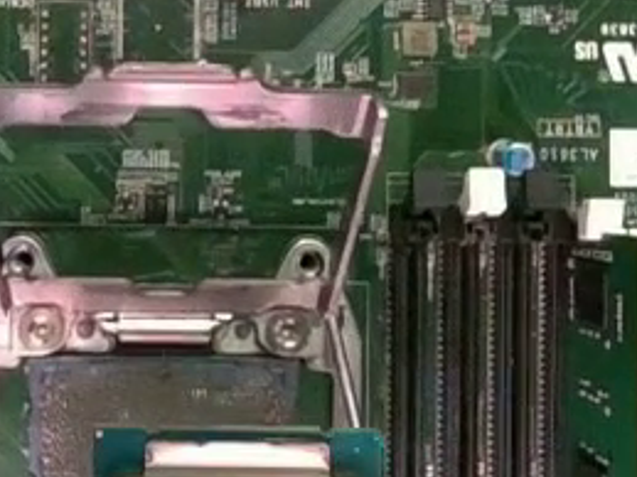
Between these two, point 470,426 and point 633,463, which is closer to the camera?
point 633,463

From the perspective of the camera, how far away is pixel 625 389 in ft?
0.576

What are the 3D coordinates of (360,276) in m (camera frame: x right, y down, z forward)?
(0.008, 0.007, 0.195)

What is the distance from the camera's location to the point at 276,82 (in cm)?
19.1

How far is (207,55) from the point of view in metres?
0.188

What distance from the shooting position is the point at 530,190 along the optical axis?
182mm

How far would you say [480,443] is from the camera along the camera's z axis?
0.649 feet

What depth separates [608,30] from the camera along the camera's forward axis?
201 mm

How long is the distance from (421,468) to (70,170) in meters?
0.089

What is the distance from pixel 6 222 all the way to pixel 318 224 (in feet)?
0.199

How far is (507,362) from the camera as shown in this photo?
19.7 centimetres

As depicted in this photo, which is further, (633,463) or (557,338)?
(557,338)

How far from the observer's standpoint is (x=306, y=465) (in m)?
0.157

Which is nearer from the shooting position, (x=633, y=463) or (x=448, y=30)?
(x=633, y=463)

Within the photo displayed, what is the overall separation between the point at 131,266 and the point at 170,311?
0.50 inches

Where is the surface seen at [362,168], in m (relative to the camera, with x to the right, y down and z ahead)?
(0.008, -0.014, 0.195)

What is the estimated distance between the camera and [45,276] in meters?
0.183

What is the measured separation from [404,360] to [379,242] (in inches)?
0.91

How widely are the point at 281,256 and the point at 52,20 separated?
0.064m

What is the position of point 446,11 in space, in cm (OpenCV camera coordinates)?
(2.5, -4.5, 19.5)

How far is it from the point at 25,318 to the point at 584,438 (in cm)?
10.4
